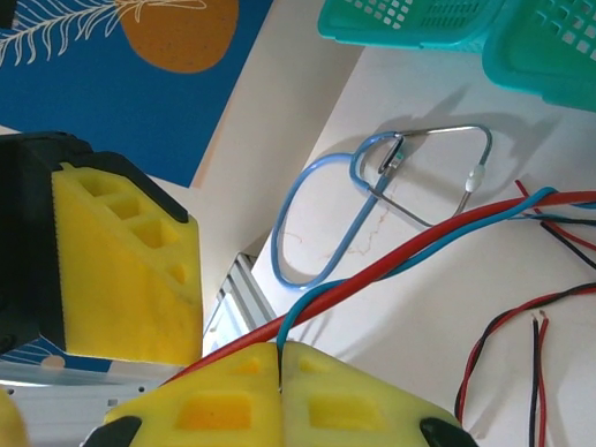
depth of the spot at pixel x=318, y=130
Tell me briefly.
The spot at pixel x=318, y=130 lies at roughly 71.0 cm from the camera.
Would you say the spot at pixel x=180, y=356 lies more than 17 cm from where the camera is? (yes/no)
No
What's the z-distance of the spot at pixel x=408, y=74 from the camera? Tell me briefly.
In this image, the depth of the spot at pixel x=408, y=74 is roughly 52.7 cm.
